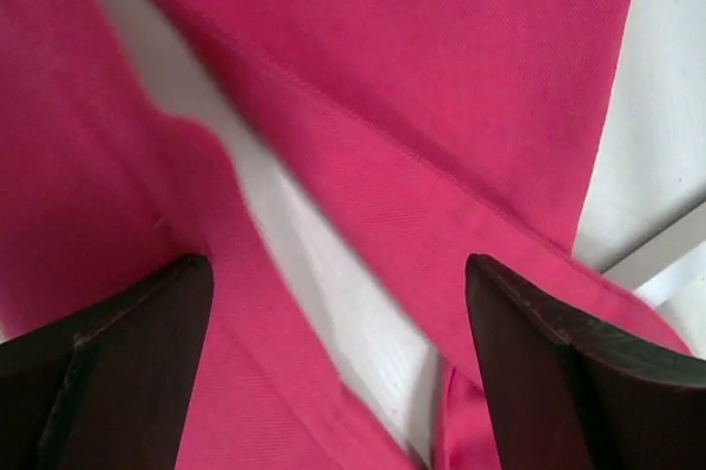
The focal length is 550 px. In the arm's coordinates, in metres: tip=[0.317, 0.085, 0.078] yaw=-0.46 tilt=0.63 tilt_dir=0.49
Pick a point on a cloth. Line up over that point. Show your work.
Cloth: pixel (405, 2)
Where the gripper would land: (278, 191)
Gap right in the picture ≈ 0.048 m
Gap up in the picture ≈ 0.065 m
Picture right, in the arm's axes = (cos(yaw), sin(yaw)) = (cos(-0.46), sin(-0.46)) = (0.896, -0.444)
Picture up, in the arm's axes = (-sin(yaw), cos(yaw)) = (0.444, 0.896)
Move = gap right × picture right + gap up × picture up = 0.048 × (0.896, -0.444) + 0.065 × (0.444, 0.896) = (0.072, 0.037) m
Goal = tip + move = (0.317, 0.085) + (0.072, 0.037) = (0.389, 0.122) m
Length of the move = √(0.072² + 0.037²) = 0.081 m
Lined up before moving (within 0.02 m)? 0.081 ≥ 0.02, so no
